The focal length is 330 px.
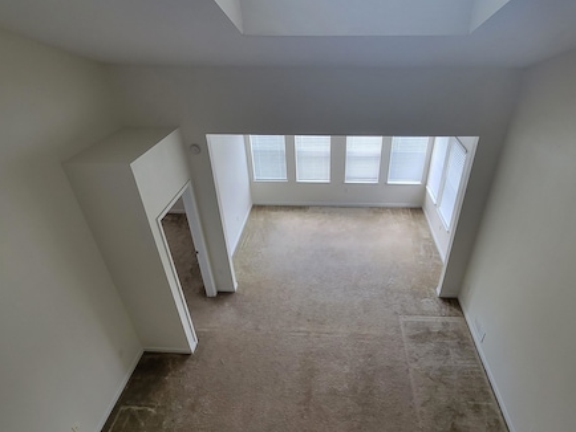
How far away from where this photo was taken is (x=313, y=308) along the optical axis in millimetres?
4634

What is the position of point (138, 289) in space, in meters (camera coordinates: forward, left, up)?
(3.66, 1.51, -0.78)

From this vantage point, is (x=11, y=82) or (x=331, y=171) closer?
(x=11, y=82)

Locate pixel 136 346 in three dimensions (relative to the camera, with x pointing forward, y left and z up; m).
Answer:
(4.07, 1.72, -1.54)

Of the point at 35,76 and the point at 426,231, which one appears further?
the point at 426,231

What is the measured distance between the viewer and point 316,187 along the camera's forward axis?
7.10m

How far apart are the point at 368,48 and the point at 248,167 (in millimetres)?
4810

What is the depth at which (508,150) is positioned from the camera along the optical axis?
3298 millimetres

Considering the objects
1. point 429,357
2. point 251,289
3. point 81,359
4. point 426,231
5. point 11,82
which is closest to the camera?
point 11,82

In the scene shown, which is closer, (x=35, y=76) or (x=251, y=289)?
(x=35, y=76)

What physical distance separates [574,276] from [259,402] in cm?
313

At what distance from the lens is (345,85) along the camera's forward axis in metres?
3.35

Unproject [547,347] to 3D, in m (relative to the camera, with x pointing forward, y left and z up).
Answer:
(2.45, -2.13, -1.08)

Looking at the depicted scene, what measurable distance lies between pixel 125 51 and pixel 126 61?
585 mm

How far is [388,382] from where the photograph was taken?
3556 mm

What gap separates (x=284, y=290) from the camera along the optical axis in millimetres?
5012

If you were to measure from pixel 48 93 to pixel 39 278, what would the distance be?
4.57 feet

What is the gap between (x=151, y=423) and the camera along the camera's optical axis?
345cm

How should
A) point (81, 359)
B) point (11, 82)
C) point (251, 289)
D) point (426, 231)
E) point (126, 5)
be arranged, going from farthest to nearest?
1. point (426, 231)
2. point (251, 289)
3. point (81, 359)
4. point (11, 82)
5. point (126, 5)

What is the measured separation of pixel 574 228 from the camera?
2.24m

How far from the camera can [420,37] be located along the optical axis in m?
2.13

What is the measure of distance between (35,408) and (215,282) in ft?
8.11

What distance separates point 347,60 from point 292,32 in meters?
0.96
